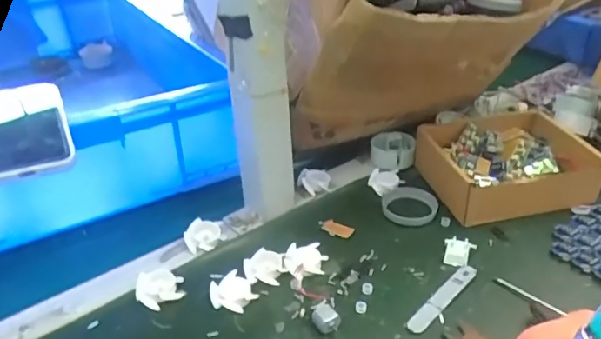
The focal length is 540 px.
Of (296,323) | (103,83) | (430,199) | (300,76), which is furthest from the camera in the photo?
(103,83)

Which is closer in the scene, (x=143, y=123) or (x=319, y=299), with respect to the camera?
(x=319, y=299)

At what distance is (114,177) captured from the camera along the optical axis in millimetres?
572

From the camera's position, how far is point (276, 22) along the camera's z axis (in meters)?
0.47

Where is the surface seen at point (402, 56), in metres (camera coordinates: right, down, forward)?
(0.096, -0.107, 0.511)

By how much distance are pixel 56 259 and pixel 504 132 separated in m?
0.54

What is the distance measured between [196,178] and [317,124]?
152mm

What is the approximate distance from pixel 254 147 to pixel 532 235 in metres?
0.30

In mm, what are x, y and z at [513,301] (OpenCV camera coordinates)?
(186, 115, 462)

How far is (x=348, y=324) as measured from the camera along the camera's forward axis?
1.471 ft

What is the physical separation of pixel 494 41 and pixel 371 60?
151 mm

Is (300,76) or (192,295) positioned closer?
(192,295)

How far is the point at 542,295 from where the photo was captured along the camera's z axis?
0.47 metres

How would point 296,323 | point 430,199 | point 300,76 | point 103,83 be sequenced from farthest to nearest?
1. point 103,83
2. point 430,199
3. point 300,76
4. point 296,323

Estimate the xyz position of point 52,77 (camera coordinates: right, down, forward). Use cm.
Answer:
(-41.6, -15.4, 93.5)

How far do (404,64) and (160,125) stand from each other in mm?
251

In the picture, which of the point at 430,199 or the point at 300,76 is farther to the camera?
the point at 430,199

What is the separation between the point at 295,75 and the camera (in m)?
0.54

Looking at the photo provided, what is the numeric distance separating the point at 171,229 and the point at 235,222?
0.345ft

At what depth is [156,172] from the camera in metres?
0.59

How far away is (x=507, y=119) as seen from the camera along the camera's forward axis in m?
0.67

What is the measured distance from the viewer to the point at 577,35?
90.9 cm

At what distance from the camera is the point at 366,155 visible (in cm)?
67.9
